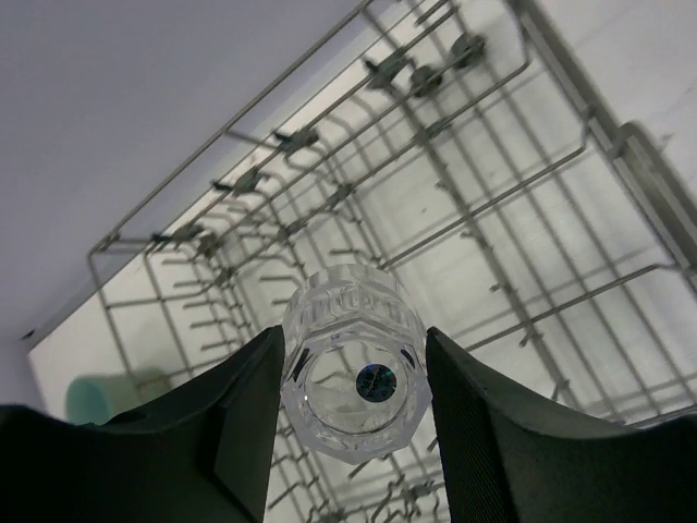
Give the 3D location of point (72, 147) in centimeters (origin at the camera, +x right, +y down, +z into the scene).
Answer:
(-29.1, -12.3, 43.2)

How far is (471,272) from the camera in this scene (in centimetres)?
43.0

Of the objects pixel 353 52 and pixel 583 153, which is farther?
pixel 353 52

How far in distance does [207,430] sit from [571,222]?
38.1cm

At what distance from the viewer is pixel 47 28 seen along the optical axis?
12.33 inches

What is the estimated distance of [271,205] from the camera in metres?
0.520

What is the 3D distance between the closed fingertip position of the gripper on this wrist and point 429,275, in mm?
311

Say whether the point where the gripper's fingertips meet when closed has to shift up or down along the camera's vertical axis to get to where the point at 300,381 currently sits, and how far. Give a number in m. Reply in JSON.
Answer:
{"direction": "down", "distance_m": 0.020}

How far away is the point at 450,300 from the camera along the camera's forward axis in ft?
1.448

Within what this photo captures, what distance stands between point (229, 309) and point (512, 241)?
1.229ft

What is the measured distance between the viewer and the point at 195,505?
7.8 cm

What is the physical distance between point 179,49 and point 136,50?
3.5cm

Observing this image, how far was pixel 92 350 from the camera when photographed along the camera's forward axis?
2.415 feet

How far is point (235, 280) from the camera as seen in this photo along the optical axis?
1.880 ft

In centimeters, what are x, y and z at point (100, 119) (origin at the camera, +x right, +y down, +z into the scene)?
(-25.1, -14.5, 41.4)

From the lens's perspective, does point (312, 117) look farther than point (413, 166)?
Yes

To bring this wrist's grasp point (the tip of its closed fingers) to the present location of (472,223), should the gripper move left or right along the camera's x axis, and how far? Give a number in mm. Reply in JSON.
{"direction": "right", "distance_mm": 115}

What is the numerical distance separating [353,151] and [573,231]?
0.797ft

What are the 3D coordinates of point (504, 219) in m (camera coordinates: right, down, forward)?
(0.141, -0.046, 0.409)

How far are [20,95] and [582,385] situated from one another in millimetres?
546

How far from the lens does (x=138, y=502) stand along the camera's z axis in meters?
0.063

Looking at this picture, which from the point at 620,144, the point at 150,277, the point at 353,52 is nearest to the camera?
the point at 620,144

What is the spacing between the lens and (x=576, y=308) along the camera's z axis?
0.384 metres

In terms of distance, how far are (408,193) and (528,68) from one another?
16.1cm

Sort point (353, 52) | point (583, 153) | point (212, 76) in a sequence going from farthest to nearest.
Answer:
point (353, 52) > point (212, 76) > point (583, 153)

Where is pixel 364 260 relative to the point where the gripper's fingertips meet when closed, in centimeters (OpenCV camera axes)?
(0.9, -2.6, 32.9)
